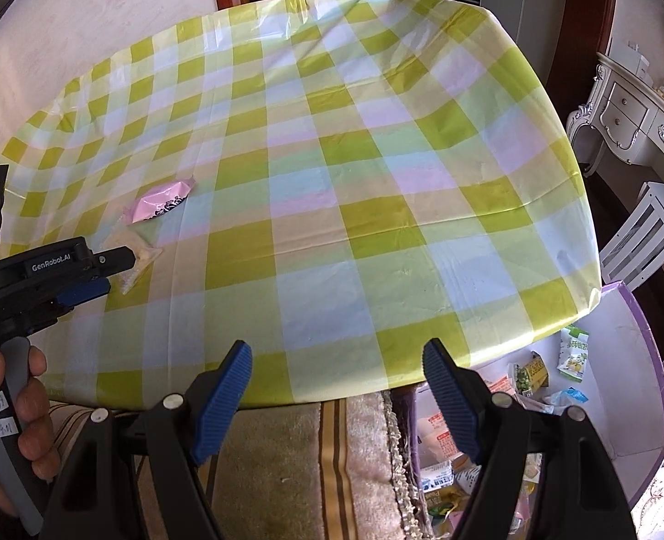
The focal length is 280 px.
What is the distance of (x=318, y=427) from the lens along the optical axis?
0.141m

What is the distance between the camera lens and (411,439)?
152 millimetres

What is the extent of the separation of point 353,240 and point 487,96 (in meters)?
0.220

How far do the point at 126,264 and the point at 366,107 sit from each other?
1.015 ft

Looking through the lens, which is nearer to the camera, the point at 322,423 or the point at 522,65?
the point at 322,423

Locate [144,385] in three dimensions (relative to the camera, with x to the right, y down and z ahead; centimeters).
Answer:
(-13.7, 8.3, 15.9)

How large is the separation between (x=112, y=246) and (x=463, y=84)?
0.405m

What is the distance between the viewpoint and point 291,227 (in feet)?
0.729

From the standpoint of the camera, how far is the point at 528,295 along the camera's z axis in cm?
17.5

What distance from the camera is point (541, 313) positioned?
167mm

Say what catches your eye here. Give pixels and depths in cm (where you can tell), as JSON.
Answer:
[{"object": "clear packet", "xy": [139, 254]}, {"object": "striped cushion", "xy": [292, 466], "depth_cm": 11.5}, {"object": "white slatted stool", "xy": [645, 236]}, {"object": "purple-rimmed white box", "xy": [632, 383]}, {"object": "pink packet", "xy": [161, 201], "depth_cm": 23.8}, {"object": "white ornate dresser", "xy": [638, 121]}]

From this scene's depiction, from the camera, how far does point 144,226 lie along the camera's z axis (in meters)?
0.241

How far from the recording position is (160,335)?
0.586 ft

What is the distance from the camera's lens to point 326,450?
12.8 cm

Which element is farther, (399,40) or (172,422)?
(399,40)

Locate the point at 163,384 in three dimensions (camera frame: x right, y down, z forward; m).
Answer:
(-0.118, 0.079, 0.160)

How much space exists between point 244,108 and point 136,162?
0.581 ft

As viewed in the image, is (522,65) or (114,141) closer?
(522,65)
